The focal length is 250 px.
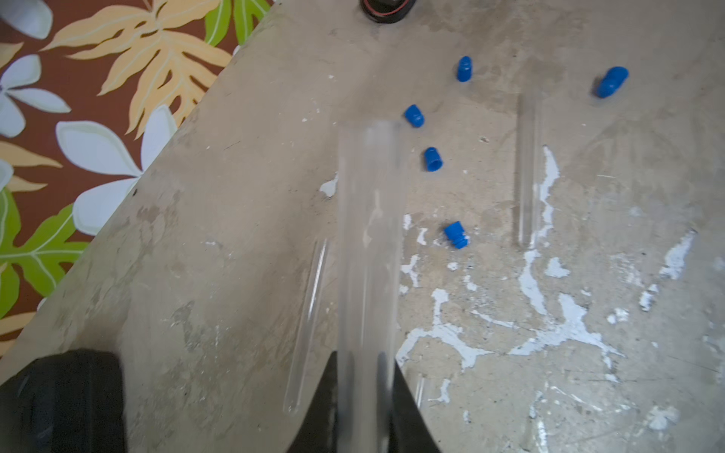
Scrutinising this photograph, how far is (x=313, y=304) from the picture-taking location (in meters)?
0.255

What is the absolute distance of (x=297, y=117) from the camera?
350 millimetres

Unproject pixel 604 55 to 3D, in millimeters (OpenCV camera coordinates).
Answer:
(239, -155, 249)

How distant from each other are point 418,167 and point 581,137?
0.145m

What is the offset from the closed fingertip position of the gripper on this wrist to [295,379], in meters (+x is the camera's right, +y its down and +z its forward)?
(-0.061, 0.085, 0.141)

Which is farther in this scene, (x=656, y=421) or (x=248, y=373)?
(x=248, y=373)

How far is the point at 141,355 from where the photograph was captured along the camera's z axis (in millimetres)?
298

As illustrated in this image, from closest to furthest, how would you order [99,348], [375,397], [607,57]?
[375,397] → [607,57] → [99,348]

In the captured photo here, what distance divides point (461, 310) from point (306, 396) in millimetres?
156

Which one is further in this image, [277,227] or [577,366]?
[277,227]

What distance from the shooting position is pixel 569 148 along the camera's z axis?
230mm

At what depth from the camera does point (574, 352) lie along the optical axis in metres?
0.184

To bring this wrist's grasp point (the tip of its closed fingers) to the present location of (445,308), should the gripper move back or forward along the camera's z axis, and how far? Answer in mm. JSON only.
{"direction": "forward", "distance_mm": 123}

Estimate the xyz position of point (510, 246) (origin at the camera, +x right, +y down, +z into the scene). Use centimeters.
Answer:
(12.8, 1.8, 21.9)

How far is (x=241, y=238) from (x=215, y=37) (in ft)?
1.172

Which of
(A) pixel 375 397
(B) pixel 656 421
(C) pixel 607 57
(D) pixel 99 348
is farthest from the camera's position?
(D) pixel 99 348

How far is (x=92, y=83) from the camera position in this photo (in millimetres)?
347

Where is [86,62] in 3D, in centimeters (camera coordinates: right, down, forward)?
(-36.4, -19.9, 33.5)

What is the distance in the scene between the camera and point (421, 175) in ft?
0.872

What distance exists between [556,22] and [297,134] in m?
0.319

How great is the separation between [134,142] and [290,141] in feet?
0.916

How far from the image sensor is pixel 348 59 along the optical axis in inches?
14.12

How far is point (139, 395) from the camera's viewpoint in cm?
28.1

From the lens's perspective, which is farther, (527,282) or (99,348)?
(99,348)

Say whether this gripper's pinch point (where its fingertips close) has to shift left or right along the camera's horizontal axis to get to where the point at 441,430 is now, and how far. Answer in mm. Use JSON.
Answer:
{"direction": "right", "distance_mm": 60}

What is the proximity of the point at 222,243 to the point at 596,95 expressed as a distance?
424 millimetres

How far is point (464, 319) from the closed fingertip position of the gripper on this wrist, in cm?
14.6
